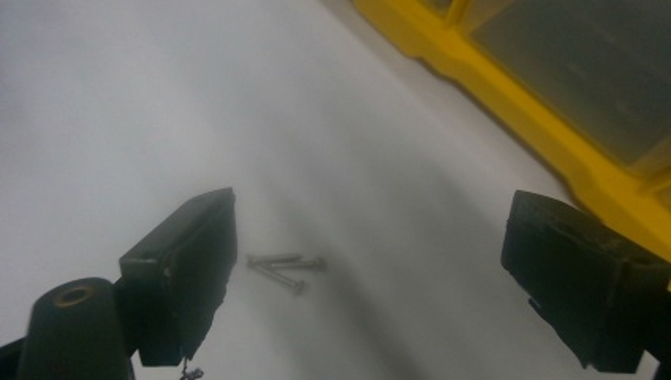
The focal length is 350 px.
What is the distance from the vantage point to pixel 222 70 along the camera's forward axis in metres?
0.197

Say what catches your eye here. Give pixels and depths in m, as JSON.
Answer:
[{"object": "white bench", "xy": [119, 95], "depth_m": 0.188}, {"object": "yellow organizer", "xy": [556, 133], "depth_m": 0.162}]

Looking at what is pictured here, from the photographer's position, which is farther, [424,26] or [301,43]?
[301,43]

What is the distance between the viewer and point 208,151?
0.177 metres

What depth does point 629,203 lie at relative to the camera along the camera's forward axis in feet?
0.490

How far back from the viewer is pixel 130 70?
0.639 ft

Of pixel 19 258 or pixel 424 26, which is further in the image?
pixel 424 26

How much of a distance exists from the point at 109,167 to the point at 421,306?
0.165m

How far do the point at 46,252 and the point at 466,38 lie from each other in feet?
0.745

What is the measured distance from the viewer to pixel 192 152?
17.6 centimetres

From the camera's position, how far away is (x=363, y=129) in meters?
0.186

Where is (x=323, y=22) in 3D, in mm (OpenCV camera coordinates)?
(-7, -104, 215)

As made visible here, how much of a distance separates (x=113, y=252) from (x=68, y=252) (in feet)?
0.065

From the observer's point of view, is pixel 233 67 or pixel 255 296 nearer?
pixel 255 296

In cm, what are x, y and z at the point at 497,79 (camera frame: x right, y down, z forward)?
(8.2, -5.5, 17.2)

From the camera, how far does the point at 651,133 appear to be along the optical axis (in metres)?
0.136

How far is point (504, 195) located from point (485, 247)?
0.100 ft

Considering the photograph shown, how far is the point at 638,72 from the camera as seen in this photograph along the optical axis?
5.02 inches
